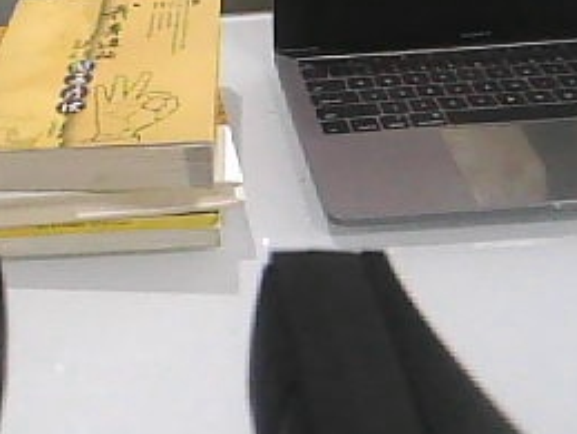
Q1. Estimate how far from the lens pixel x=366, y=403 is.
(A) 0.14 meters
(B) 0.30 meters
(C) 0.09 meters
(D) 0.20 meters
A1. C

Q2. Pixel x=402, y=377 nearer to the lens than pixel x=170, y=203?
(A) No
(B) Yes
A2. B

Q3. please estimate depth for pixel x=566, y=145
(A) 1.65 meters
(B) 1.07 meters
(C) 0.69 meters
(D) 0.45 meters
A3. C

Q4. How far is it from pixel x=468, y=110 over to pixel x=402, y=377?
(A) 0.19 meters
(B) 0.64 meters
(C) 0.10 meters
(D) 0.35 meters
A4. B

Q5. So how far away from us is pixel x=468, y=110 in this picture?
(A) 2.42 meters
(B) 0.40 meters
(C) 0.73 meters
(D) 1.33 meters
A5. C

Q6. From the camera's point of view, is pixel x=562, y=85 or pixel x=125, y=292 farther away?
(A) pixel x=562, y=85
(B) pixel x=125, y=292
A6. A

